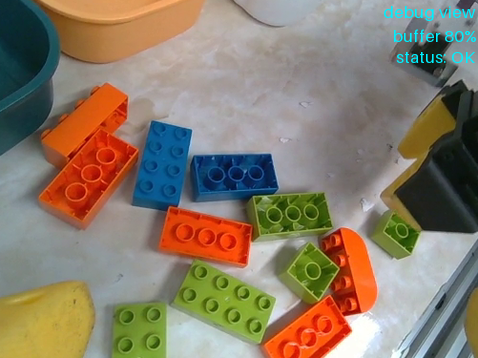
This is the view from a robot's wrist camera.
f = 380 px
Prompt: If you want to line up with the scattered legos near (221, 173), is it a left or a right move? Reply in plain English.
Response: To grasp the scattered legos near (221, 173), the jaws have to slide left.

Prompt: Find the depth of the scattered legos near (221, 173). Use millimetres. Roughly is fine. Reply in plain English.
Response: Judging by eye, the scattered legos near (221, 173) is 288 mm from the camera.

